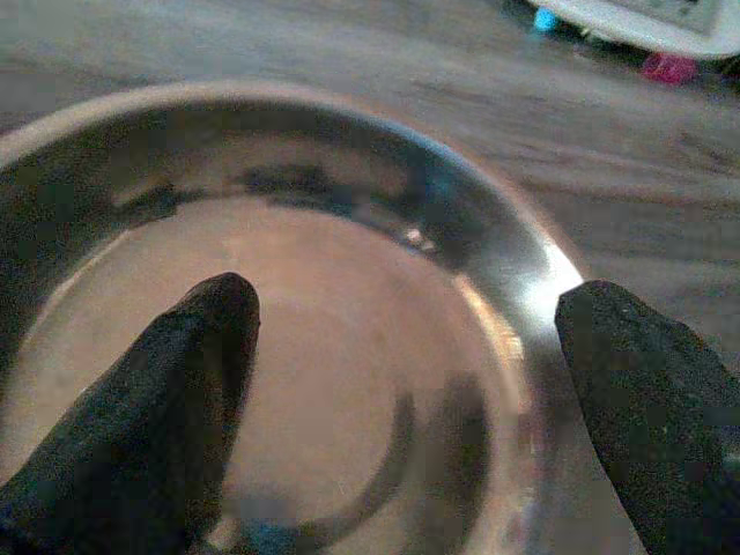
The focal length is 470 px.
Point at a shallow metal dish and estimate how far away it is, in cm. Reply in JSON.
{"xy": [407, 274], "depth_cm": 14.8}
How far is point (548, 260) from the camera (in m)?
0.148
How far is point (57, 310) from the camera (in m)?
0.112
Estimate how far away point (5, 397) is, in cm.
9.8
